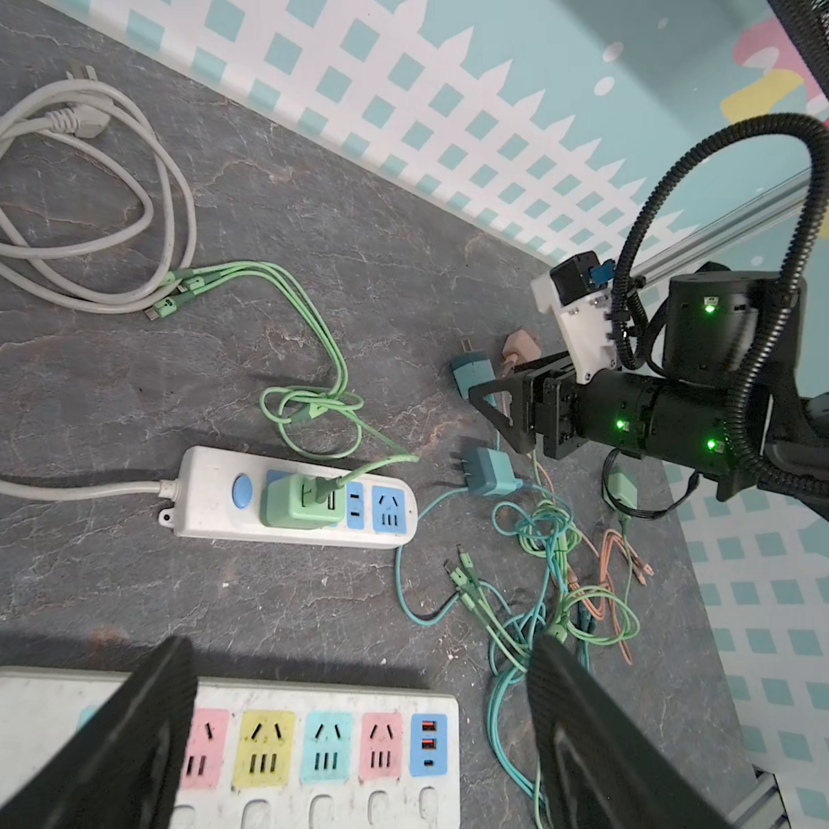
<question>Splitting the picture with one vertical line so the plug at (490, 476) and the large power strip at (301, 755) land on different sides, which side gets the plug: right or left?</question>
<answer>Right</answer>
<question>Horizontally speaking, is the plug between the large power strip at (301, 755) and the right edge of the image?</question>
<answer>Yes</answer>
<question>To measure how far the small power strip at (222, 479) is from the gripper, holding the tape's zero end at the small power strip at (222, 479), which way would the tape run as seen from the camera, left or right?</question>
<answer>Right</answer>
<question>If the small power strip at (222, 479) were moved to exactly where the plug is, would it look bigger in the photo?</question>
<answer>No</answer>
<question>A graduated filter darkens the photo progressively toward its top edge. Which of the large power strip at (301, 755) or the plug gets darkened more?</question>
<answer>The plug</answer>
<question>Rotate this image 180 degrees: would the large power strip at (301, 755) then appear higher than the plug?</question>
<answer>Yes</answer>
